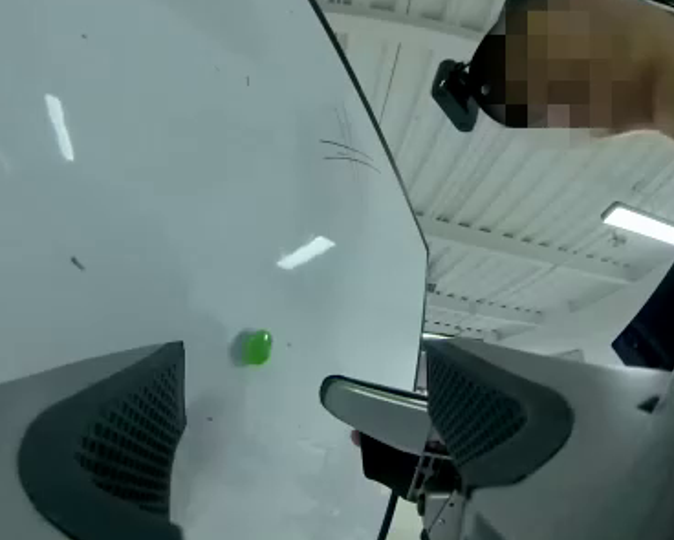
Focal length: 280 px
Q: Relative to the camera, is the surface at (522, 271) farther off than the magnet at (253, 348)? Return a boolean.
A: true
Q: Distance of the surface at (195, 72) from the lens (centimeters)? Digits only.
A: 16.0
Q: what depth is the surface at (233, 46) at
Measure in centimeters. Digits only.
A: 18.8
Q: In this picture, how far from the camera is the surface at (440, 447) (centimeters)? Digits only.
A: 16.9
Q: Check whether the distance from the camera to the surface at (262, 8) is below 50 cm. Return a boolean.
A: true
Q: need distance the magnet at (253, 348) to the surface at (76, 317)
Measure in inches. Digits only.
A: 5.3
